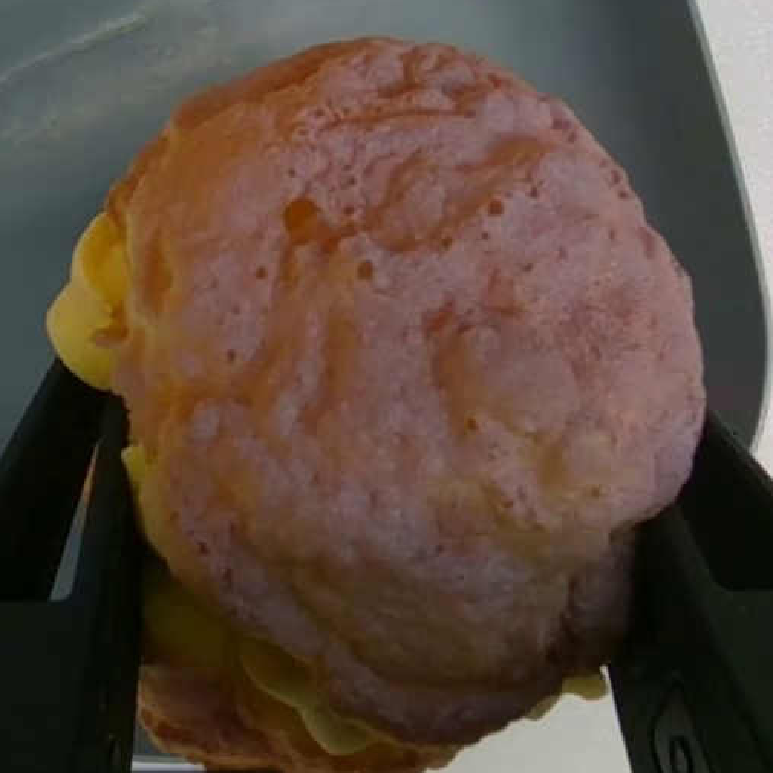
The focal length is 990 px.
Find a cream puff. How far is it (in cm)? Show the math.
Pixel: (423, 280)
Edge pixels: (309, 49), (470, 744)
Size in pixels = sqrt((470 - 309)^2 + (744 - 49)^2) = 713 px
Actual size ≈ 7.1 cm
Depth = focal length * actual size / size in pixels = 990 * 7.1 / 713 = 9.9 cm
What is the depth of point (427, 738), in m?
0.091
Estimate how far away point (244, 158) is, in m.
0.096
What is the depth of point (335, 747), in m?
0.097
